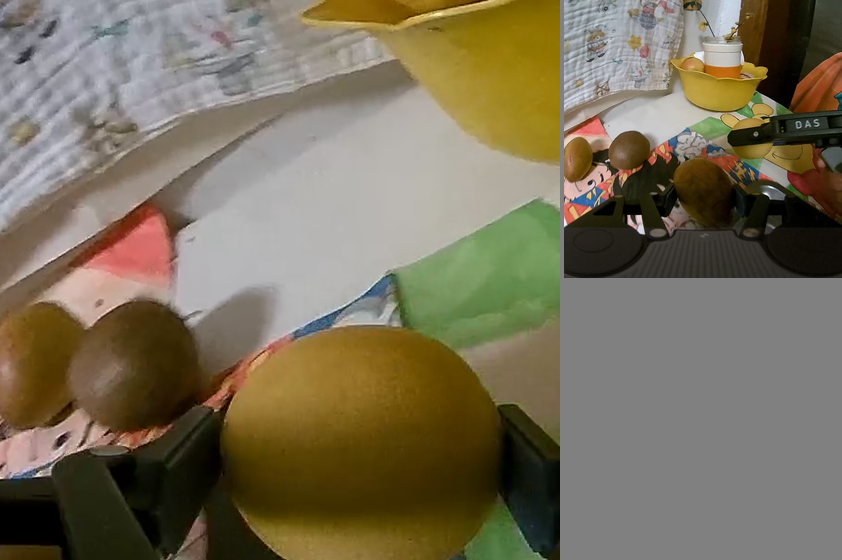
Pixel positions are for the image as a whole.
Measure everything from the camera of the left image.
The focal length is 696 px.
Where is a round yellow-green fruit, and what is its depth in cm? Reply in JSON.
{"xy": [362, 450], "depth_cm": 11.2}
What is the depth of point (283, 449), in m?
0.11
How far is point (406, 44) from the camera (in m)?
0.21
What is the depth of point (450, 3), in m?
0.27
